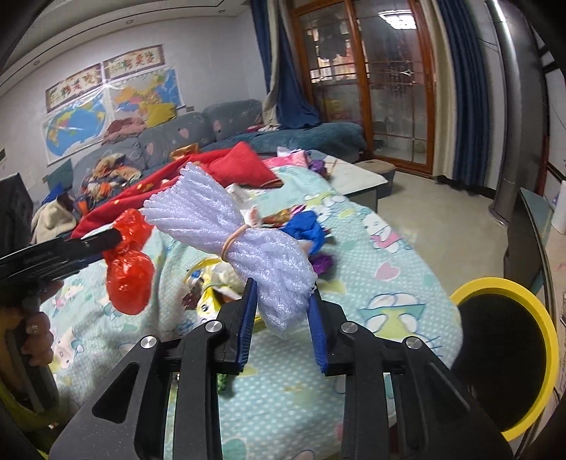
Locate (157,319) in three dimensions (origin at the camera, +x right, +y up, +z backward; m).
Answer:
(-0.156, -0.110, -0.225)

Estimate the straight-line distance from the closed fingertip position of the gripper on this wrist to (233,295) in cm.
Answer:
11.7

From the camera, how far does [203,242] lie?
0.137 metres

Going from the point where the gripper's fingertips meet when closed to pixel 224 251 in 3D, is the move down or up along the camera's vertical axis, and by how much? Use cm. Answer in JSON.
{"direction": "up", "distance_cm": 2.4}

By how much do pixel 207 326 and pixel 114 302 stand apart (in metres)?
0.114

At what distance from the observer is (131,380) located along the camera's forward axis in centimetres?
4.6

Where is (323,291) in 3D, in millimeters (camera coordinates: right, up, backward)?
(46, -65, -229)

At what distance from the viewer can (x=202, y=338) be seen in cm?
6.8

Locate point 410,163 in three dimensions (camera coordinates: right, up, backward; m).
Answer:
(1.368, 0.734, -1.935)

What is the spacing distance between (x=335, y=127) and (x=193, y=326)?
210.7cm

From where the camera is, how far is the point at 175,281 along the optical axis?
11.16 inches

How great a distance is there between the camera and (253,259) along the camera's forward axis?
0.120 metres

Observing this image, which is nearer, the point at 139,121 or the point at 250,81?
the point at 139,121

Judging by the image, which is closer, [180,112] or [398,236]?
[398,236]

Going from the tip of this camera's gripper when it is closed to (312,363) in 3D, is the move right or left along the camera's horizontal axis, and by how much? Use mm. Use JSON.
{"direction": "right", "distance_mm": 26}

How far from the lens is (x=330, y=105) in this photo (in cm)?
239.4

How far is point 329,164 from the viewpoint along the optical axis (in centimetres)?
106.8

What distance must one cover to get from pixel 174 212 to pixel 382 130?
2.593m

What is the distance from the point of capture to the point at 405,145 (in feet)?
6.484

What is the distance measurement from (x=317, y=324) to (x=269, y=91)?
2.820m

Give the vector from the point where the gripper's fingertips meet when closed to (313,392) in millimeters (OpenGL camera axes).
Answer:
(24, -90, -6)

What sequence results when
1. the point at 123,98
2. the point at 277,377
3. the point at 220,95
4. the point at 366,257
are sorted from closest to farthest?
the point at 277,377 → the point at 366,257 → the point at 123,98 → the point at 220,95

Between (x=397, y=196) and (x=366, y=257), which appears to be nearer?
(x=366, y=257)

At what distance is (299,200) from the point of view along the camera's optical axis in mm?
429

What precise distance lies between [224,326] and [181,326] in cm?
18.4

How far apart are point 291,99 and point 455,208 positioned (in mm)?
2141

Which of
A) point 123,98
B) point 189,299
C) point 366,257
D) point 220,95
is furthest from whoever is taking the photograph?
point 220,95
